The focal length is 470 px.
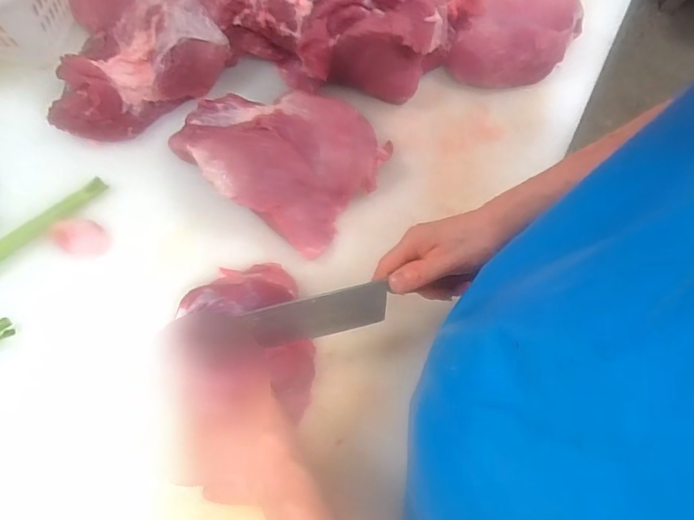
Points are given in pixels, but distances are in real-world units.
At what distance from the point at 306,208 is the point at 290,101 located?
0.503 ft

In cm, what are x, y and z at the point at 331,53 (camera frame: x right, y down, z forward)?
(-1.9, -26.2, 59.7)

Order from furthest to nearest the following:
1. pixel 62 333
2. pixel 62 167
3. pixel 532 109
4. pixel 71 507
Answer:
pixel 532 109, pixel 62 167, pixel 62 333, pixel 71 507

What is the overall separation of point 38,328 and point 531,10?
75.2 centimetres

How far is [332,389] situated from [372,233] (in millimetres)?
205

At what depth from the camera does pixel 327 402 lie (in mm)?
524

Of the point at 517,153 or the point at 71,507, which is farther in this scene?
the point at 517,153

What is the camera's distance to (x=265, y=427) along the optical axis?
1.426 ft

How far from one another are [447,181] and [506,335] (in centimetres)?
37.2

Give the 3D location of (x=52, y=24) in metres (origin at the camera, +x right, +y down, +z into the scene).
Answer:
(-0.408, -0.326, 0.650)

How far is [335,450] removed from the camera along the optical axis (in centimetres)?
50.5

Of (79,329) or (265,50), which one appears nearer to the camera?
(79,329)

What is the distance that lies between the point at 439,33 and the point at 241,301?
390 millimetres

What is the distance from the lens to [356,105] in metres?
0.661

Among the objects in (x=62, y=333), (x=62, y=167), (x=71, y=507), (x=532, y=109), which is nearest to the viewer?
(x=71, y=507)

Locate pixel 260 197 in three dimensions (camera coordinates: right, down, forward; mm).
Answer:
(-105, -76, 569)

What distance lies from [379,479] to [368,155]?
0.384 metres

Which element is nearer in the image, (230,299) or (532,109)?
(230,299)

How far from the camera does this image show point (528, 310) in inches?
11.26

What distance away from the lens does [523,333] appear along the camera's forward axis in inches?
10.96

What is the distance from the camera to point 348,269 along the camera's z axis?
0.591m

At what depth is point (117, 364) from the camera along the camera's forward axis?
0.559 metres

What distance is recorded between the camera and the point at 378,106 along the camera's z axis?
2.217ft
